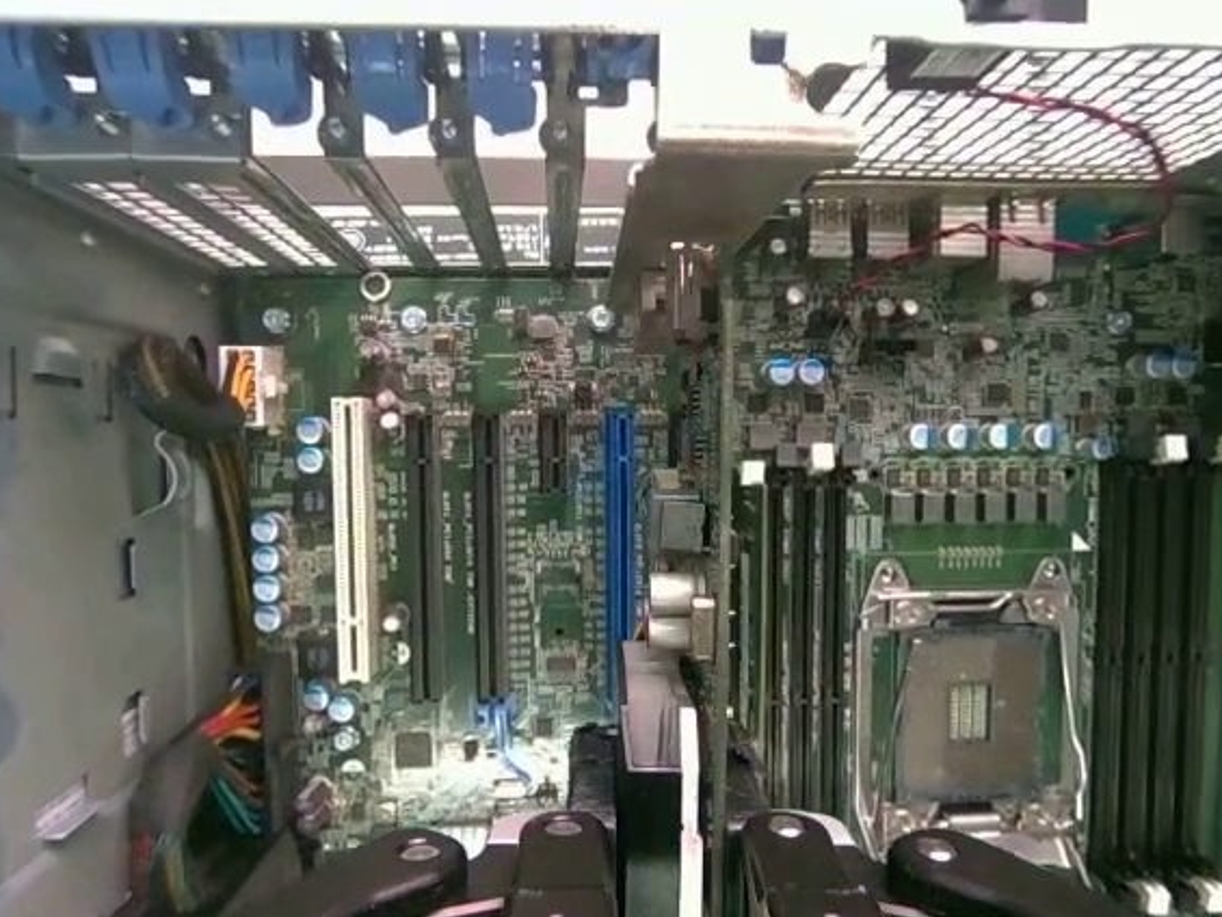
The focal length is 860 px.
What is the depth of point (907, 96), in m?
0.175
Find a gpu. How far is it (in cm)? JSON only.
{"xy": [654, 745], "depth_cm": 12.4}
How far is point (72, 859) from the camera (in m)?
0.180
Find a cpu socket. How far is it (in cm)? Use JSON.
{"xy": [974, 712], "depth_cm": 28.1}
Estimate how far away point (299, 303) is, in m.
0.261
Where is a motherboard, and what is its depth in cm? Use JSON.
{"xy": [552, 615], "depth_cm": 27.1}
